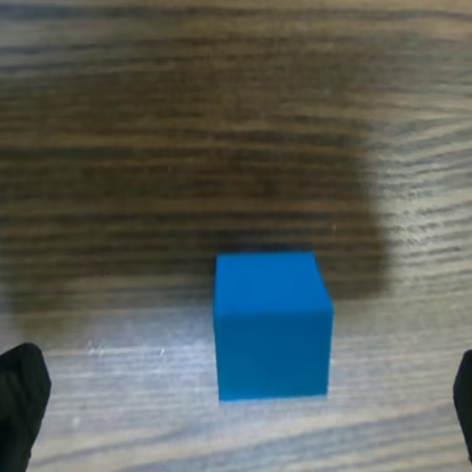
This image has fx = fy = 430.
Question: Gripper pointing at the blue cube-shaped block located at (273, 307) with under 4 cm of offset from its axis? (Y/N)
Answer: Y

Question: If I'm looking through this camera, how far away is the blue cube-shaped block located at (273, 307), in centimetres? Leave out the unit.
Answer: 9

